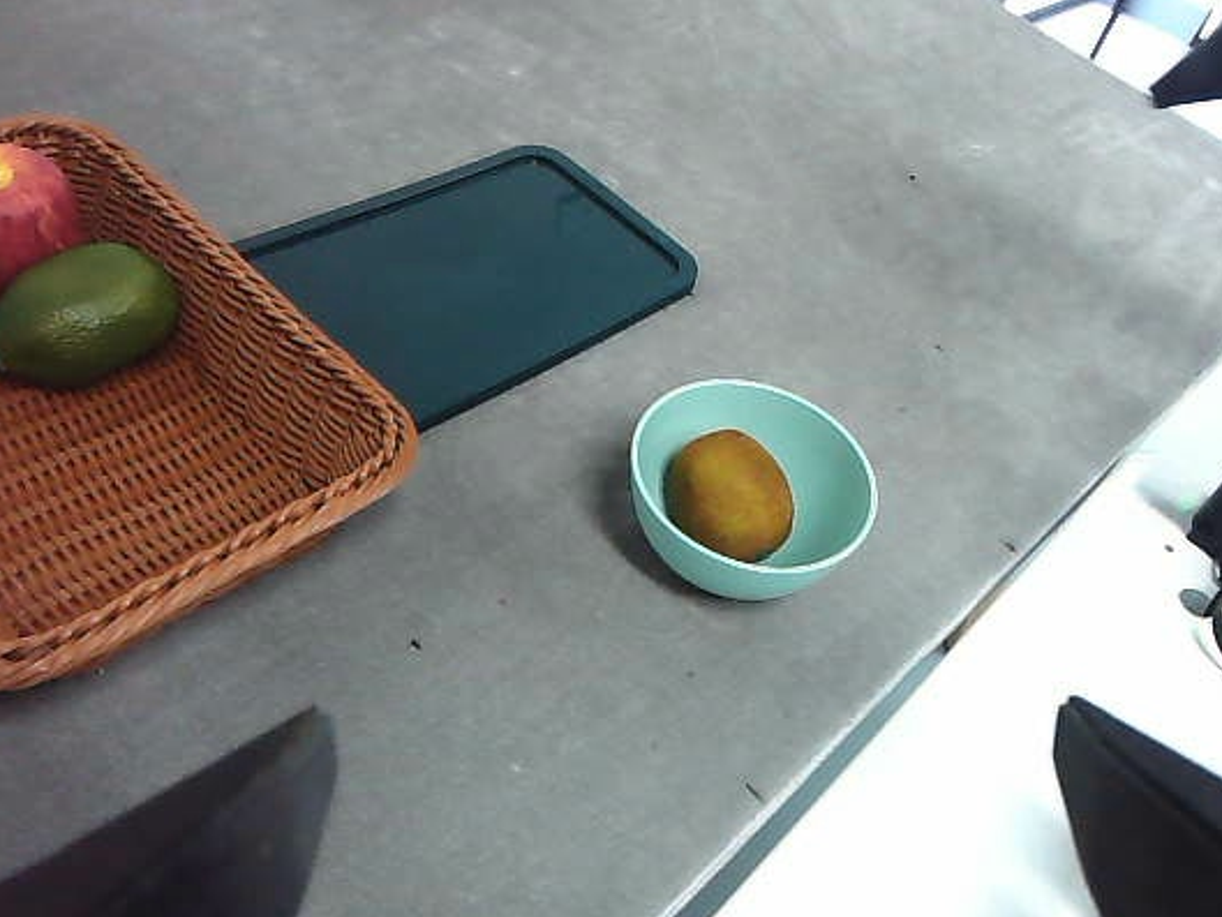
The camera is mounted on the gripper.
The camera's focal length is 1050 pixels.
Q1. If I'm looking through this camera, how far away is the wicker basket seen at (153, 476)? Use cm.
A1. ~46.8 cm

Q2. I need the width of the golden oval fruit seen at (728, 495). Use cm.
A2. ~6.8 cm

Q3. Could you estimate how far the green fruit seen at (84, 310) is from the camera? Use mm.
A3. ~459 mm

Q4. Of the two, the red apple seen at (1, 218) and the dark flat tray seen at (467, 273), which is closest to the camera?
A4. the red apple

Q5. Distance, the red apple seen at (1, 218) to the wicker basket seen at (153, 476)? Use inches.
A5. ~5.1 in

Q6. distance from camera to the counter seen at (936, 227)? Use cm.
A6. ~77.7 cm

